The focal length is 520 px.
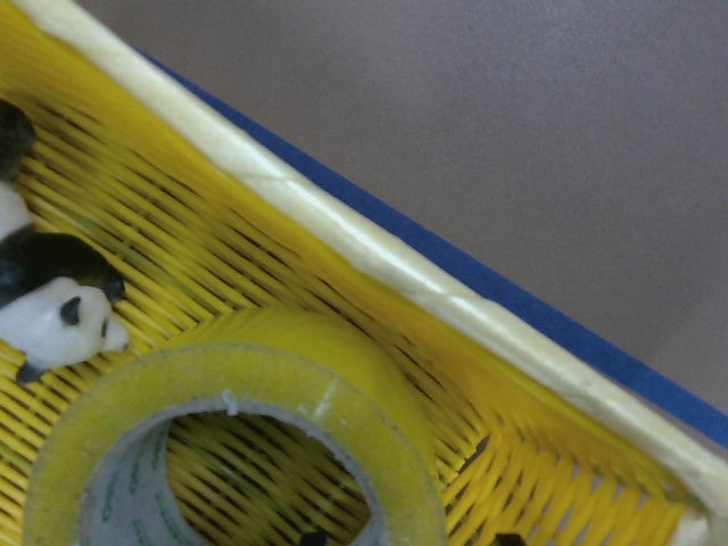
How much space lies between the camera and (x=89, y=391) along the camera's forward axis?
13.5 cm

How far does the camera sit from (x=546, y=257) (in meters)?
0.18

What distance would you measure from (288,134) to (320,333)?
7.2 cm

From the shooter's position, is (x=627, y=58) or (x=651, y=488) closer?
(x=651, y=488)

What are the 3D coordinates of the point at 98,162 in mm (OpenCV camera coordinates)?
(-91, -37, 179)

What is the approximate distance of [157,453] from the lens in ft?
0.59

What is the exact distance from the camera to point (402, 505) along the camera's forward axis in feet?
0.44

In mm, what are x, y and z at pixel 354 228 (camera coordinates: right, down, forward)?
(-2, -9, 114)

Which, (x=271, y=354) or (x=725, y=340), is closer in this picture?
(x=271, y=354)

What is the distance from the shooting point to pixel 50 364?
6.03 inches

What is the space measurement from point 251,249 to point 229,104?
5.1cm

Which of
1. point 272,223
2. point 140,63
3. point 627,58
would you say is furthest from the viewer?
point 627,58

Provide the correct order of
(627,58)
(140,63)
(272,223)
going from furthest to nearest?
(627,58) > (272,223) > (140,63)

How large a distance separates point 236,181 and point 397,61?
88mm

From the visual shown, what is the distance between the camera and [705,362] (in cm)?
18.7

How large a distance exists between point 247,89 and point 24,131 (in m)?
0.07

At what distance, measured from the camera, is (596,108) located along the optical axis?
6.96 inches

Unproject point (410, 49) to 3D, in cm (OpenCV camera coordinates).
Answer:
(1.5, -7.5, 17.6)

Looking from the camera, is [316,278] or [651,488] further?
[316,278]

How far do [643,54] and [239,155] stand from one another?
5.61 inches

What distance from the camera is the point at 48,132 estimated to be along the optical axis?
0.18 m

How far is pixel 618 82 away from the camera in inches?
6.90

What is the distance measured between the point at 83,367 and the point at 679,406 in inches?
8.47
